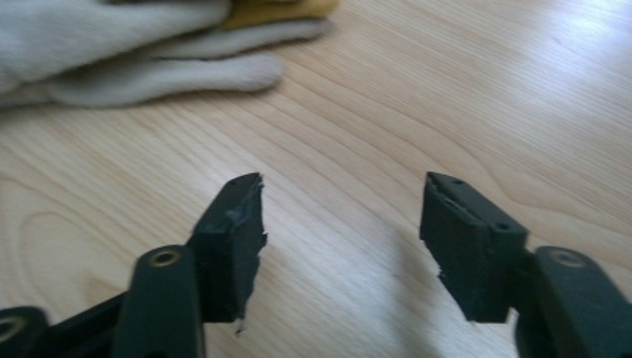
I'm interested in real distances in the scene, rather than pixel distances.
**Question:** Measure the straight-line distance from pixel [468, 294] to pixel [342, 290].
**Answer:** approximately 0.047 m

**Question:** At what distance from the camera does pixel [342, 290] appear?
**Answer:** approximately 0.111 m

**Question:** Quick one: pixel [146, 15] or pixel [91, 319], which is farther out from the camera?
**Answer:** pixel [146, 15]

**Question:** In this picture, how far from the camera is pixel [409, 243]?
**Answer:** approximately 0.119 m

**Question:** Quick one: depth of pixel [124, 20]?
**Answer:** approximately 0.135 m

